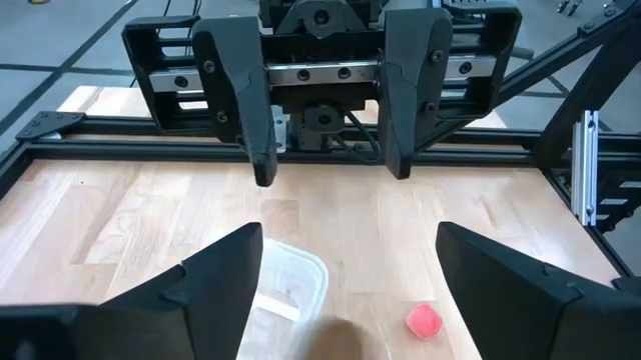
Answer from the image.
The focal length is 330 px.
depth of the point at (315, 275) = 29 cm
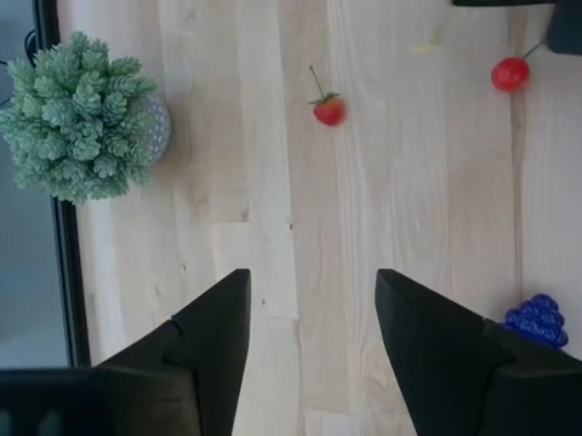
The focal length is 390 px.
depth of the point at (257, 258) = 40 cm
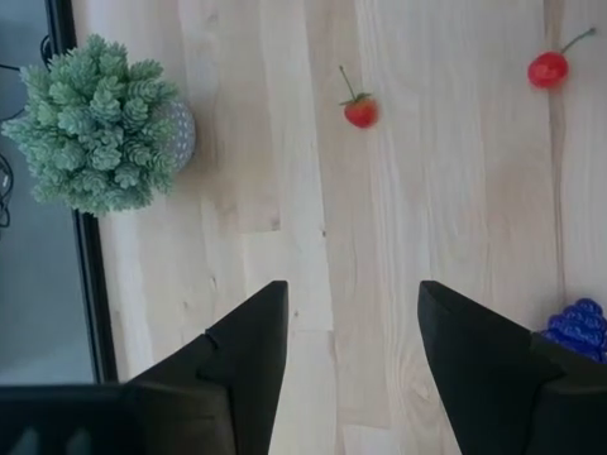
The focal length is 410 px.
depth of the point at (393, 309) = 36 cm
